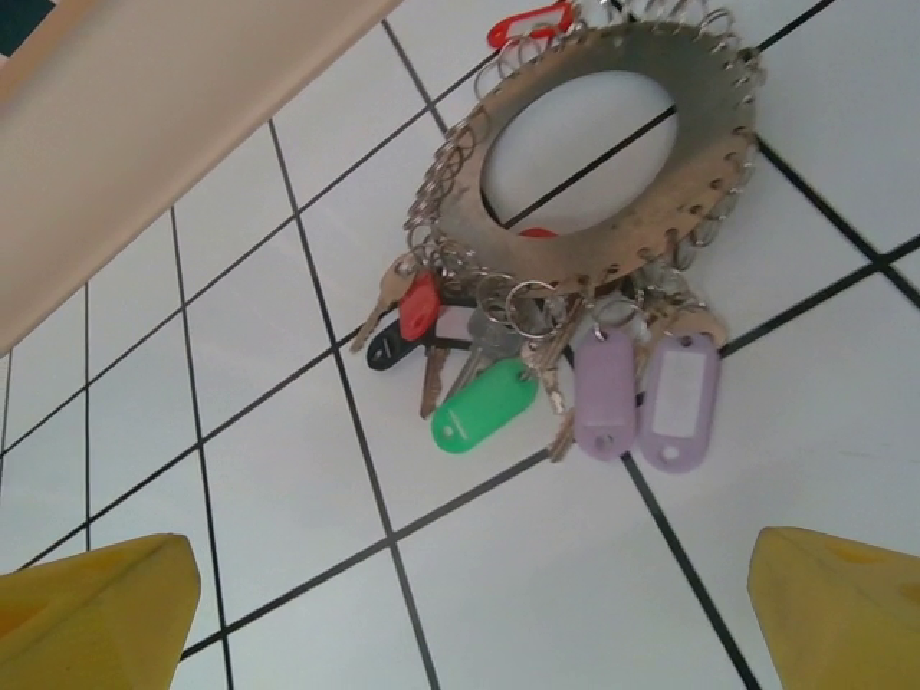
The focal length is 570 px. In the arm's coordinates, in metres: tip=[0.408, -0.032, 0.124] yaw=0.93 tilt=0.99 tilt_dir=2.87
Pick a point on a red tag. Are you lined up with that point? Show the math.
Red tag: at (420, 308)
Spot straight below the gripper: (641, 583)
Offset right in the image ≈ -0.072 m
Offset up in the image ≈ 0.112 m
Image right, in the arm's axes = (cos(yaw), sin(yaw)) = (cos(0.93), sin(0.93)) = (0.598, 0.802)
Image up, in the arm's axes = (-sin(yaw), cos(yaw)) = (-0.802, 0.598)
Move = offset right × image right + offset up × image up = -0.072 × (0.598, 0.802) + 0.112 × (-0.802, 0.598) = (-0.133, 0.009) m
Goal = tip + move = (0.408, -0.032) + (-0.133, 0.009) = (0.275, -0.023) m
Length of the move = √((-0.133)² + 0.009²) = 0.133 m
Lined up (within 0.02 m)? 0.133 ≥ 0.02, so no
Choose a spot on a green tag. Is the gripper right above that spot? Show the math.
Green tag: at (499, 394)
Spot straight below the gripper: (641, 583)
Offset right in the image ≈ -0.043 m
Offset up in the image ≈ 0.071 m
Image right, in the arm's axes = (cos(yaw), sin(yaw)) = (cos(0.93), sin(0.93)) = (0.598, 0.802)
Image up, in the arm's axes = (-sin(yaw), cos(yaw)) = (-0.802, 0.598)
Move = offset right × image right + offset up × image up = -0.043 × (0.598, 0.802) + 0.071 × (-0.802, 0.598) = (-0.083, 0.008) m
Goal = tip + move = (0.408, -0.032) + (-0.083, 0.008) = (0.325, -0.024) m
Length of the move = √((-0.083)² + 0.008²) = 0.083 m
Lined up (within 0.02 m)? 0.083 ≥ 0.02, so no
